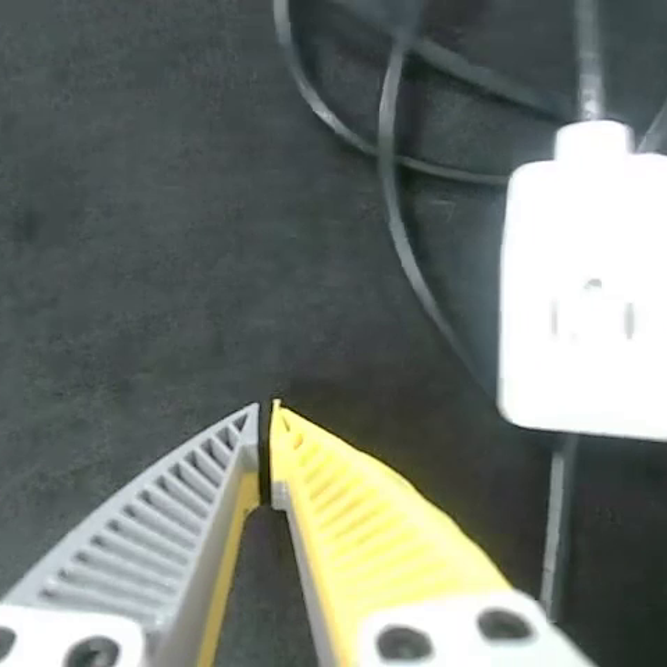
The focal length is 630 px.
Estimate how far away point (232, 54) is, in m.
0.14
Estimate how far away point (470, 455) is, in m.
0.13
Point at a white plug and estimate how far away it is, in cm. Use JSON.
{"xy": [595, 346], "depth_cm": 11.3}
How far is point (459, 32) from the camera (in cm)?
13.6
